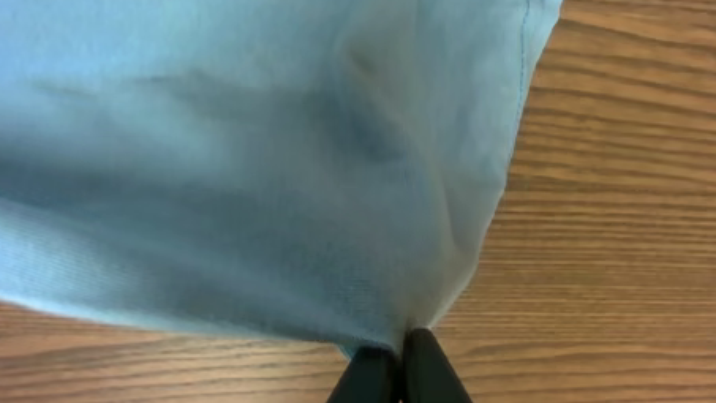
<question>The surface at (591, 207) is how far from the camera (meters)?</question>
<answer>0.228 meters</answer>
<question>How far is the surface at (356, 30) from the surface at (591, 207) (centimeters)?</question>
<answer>13.2 centimeters</answer>
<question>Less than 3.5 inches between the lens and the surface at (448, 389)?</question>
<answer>yes</answer>
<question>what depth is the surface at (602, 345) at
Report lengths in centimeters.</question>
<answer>26.4 centimeters</answer>
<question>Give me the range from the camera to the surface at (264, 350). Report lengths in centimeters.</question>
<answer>25.8 centimeters</answer>
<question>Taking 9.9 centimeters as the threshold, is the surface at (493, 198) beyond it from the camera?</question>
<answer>yes</answer>
